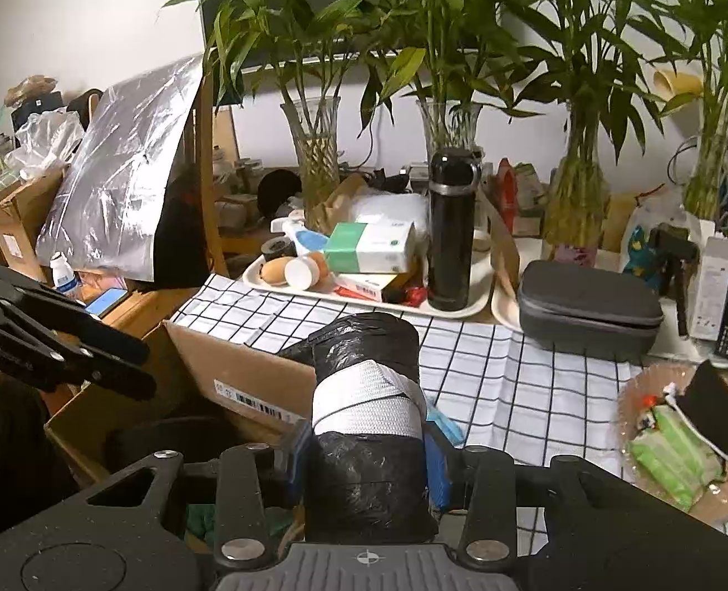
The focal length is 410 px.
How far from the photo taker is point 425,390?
49.9 cm

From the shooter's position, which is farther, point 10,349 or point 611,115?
point 611,115

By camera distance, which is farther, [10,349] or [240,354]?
[240,354]

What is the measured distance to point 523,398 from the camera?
1.527ft

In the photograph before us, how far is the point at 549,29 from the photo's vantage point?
1.742ft

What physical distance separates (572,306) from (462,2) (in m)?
0.39

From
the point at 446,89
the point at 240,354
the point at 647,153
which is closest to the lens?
the point at 240,354

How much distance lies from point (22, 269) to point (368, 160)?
1144 mm

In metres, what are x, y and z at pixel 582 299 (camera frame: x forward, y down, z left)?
(0.496, 0.001, -0.286)

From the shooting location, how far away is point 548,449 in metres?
0.40

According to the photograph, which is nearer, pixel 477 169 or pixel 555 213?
pixel 477 169

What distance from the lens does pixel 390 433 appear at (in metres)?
0.11

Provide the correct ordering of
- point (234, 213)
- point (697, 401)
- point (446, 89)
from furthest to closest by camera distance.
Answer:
point (234, 213)
point (446, 89)
point (697, 401)

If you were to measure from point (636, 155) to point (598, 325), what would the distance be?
0.75 meters

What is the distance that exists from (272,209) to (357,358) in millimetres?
1090

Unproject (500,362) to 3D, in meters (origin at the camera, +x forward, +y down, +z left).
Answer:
(0.524, 0.086, -0.179)

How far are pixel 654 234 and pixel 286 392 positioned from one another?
0.55 metres

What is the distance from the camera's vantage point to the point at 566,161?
60.8 cm

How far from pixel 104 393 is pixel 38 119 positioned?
3.770ft

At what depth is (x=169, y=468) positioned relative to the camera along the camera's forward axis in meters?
0.08

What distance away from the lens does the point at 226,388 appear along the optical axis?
0.36 metres

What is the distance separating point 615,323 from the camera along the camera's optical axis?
1.506ft

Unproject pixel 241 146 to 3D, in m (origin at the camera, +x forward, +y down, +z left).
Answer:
(1.456, -0.565, 0.455)
